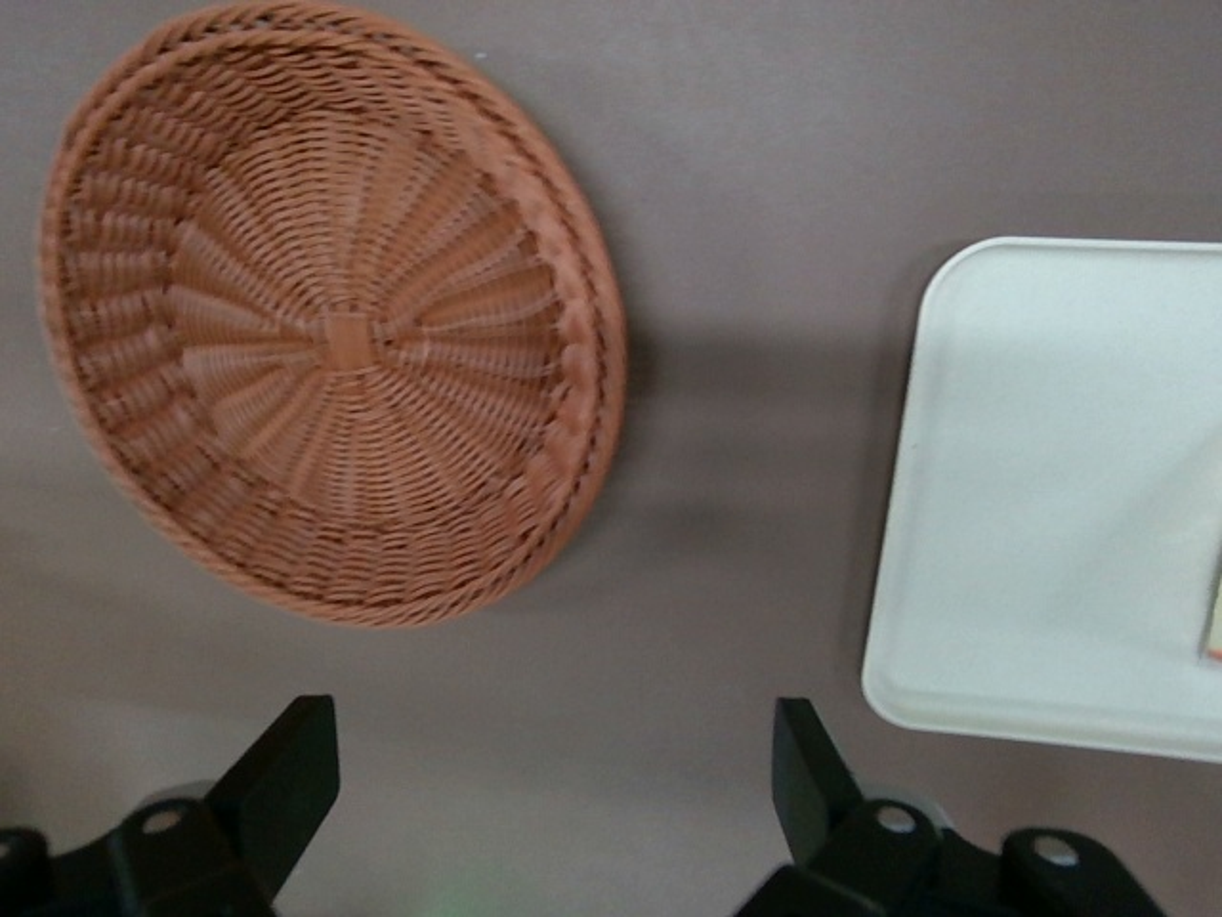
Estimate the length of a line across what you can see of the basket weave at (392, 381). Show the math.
Physical size ≈ 28.5 cm
Edge pixels: (123, 61), (545, 563)
Size in the image = √((545 - 123)² + (563 - 61)²) = 656 px
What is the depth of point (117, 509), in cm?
46.2
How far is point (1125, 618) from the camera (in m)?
0.388
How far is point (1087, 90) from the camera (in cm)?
31.3
